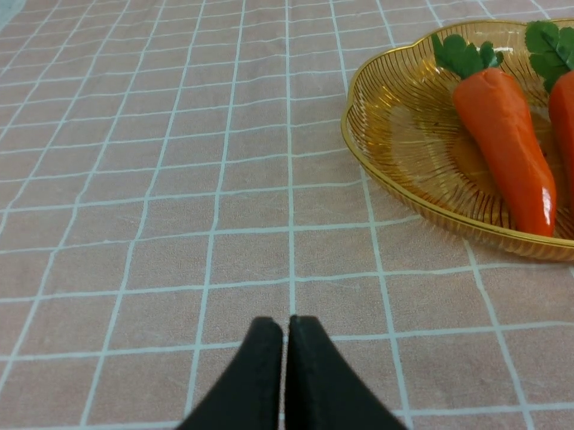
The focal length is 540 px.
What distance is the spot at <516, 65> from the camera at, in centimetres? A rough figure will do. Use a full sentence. In camera coordinates, the spot at <516, 65> has a depth of 40 centimetres.
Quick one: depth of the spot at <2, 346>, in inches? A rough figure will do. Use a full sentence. The spot at <2, 346> has a depth from the camera of 11 inches.
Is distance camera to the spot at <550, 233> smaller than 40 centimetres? yes
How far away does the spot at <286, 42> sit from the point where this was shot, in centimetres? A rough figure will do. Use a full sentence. The spot at <286, 42> has a depth from the camera of 52 centimetres.
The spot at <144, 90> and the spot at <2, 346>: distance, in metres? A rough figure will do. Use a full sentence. The real-world distance between the spot at <144, 90> and the spot at <2, 346> is approximately 0.27 metres.
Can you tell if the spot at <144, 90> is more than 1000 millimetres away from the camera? no
